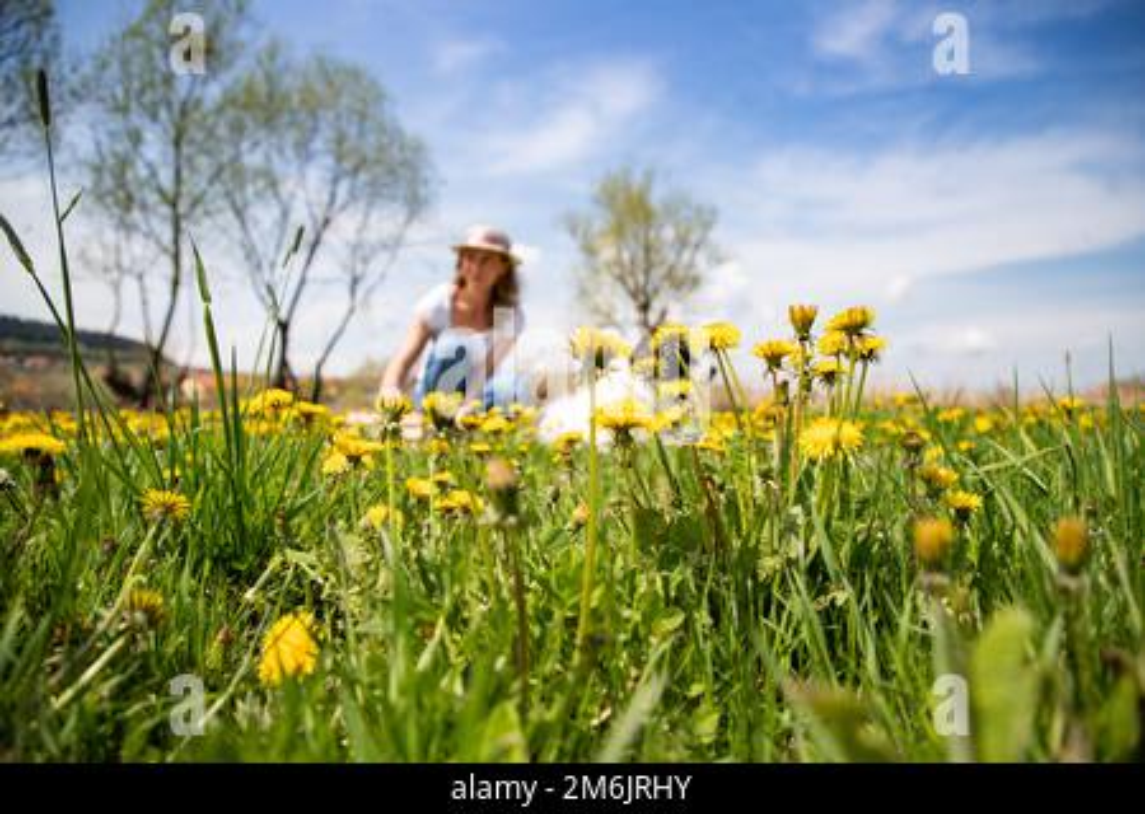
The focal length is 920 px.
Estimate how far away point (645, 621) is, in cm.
168.6
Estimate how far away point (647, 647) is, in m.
1.678
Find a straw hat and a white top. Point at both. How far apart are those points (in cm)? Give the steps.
Straw hat: pixel (489, 242), depth ≈ 487.8 cm
White top: pixel (449, 331), depth ≈ 476.4 cm
Difference in the image plane ≈ 52.0 cm
Depth difference = 487.8 − 476.4 = 11.4 cm
Straight-line distance = √(difference in the image plane² + depth difference²) = √(52.0² + 11.4²) = 53.2 cm
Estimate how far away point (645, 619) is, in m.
1.686
